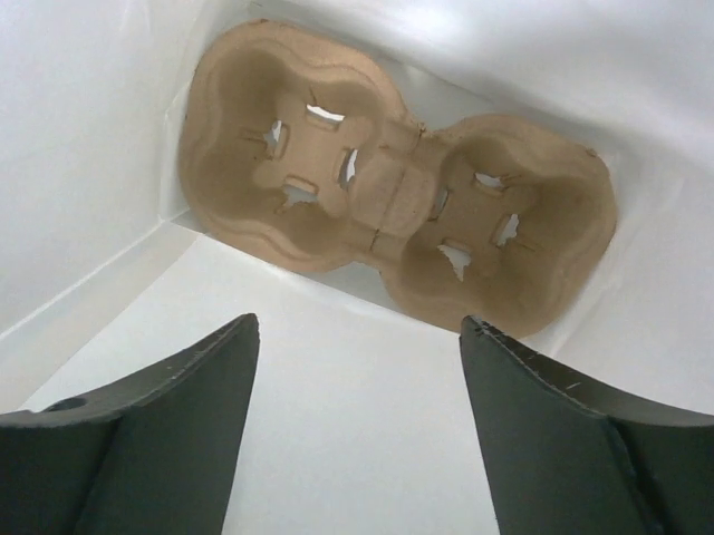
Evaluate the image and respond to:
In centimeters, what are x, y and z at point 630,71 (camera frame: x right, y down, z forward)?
(13.3, -9.8, 21.3)

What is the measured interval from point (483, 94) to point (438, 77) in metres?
0.025

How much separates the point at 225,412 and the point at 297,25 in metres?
0.197

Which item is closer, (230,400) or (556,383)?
(556,383)

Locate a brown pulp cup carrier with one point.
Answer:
[391,201]

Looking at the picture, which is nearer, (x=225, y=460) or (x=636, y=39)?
(x=225, y=460)

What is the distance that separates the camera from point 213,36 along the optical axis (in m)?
0.231

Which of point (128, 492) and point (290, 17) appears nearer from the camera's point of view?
point (128, 492)

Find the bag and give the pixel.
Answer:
(335, 446)

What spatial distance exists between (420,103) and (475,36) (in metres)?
0.041

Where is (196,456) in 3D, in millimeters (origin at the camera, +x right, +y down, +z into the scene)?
(-36, 40, 94)

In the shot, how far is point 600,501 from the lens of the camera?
65mm

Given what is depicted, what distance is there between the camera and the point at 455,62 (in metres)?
0.222

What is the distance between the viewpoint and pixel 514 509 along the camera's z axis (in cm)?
9.7

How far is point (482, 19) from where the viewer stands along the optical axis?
0.692 ft

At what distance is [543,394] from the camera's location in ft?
0.266

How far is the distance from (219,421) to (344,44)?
19.6 centimetres

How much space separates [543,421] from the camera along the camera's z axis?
8.1 cm

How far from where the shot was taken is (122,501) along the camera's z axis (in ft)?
0.223
